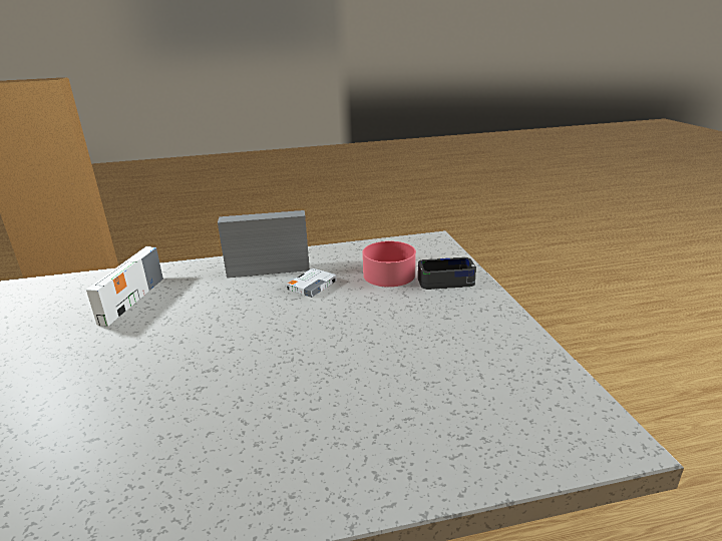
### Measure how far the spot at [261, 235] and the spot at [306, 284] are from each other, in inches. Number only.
4

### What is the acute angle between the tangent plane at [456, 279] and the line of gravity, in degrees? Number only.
0

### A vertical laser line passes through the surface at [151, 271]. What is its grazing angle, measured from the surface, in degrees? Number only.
0

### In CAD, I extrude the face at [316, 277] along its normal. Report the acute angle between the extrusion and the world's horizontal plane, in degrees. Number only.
90

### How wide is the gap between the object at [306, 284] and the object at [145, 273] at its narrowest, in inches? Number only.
8

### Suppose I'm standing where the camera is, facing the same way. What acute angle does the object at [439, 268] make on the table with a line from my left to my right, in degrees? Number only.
4

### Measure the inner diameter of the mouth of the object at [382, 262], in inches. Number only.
3

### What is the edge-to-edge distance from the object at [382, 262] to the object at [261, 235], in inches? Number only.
4

